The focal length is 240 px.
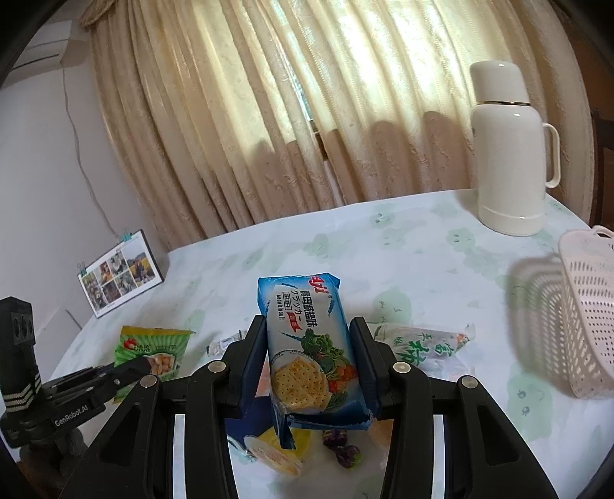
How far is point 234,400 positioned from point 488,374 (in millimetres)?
181

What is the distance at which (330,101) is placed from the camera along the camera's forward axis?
0.624 metres

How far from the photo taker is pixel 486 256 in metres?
0.232

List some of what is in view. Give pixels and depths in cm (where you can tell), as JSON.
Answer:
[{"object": "purple wrapped candy", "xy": [342, 451], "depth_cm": 12.2}, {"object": "white thermos", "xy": [510, 154]}, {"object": "white plastic basket", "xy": [587, 311]}, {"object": "blue cracker pack", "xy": [307, 346], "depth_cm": 10.1}]

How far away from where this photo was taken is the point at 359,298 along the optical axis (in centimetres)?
25.7

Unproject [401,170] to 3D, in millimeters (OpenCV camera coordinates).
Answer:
(346, -332, 783)

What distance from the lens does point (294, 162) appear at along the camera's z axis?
0.803 m

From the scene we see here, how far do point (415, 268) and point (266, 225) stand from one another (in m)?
0.304

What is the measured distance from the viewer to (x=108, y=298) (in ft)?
1.534

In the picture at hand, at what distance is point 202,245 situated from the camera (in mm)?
524

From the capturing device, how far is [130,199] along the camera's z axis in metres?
1.014

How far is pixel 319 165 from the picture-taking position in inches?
31.04

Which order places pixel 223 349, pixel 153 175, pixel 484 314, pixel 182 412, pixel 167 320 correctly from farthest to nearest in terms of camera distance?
pixel 153 175 > pixel 167 320 > pixel 223 349 > pixel 484 314 > pixel 182 412

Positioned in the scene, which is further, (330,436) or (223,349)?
(223,349)

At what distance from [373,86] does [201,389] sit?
2.967 ft

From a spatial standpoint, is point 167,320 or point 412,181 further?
point 412,181

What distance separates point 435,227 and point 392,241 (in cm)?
7.6

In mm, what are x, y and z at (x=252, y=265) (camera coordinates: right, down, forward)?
(-97, 9, 409)
